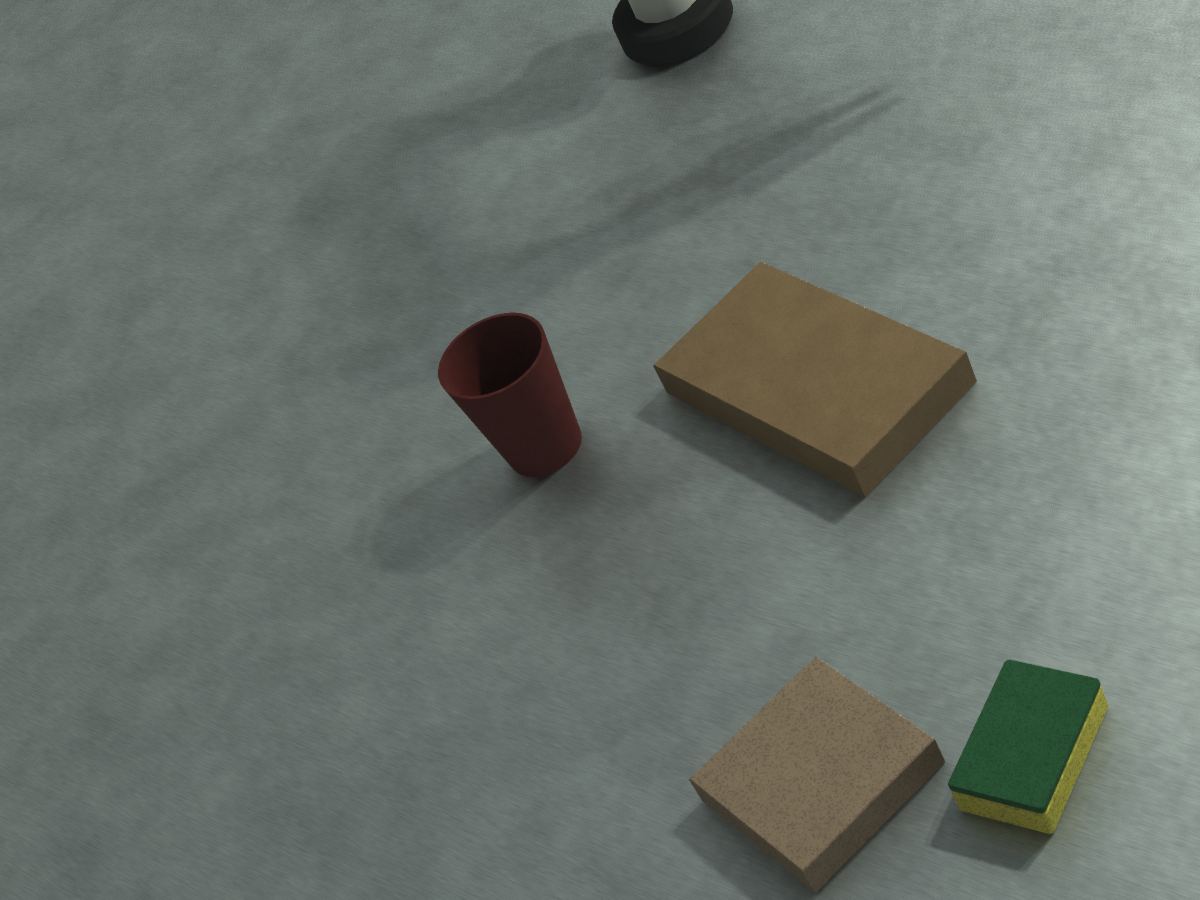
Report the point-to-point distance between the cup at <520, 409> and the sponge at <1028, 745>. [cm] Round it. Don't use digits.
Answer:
fifty centimetres
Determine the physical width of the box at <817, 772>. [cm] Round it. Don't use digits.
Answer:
thirteen centimetres
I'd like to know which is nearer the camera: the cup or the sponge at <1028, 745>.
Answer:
the sponge
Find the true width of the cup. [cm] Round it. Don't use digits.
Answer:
eight centimetres
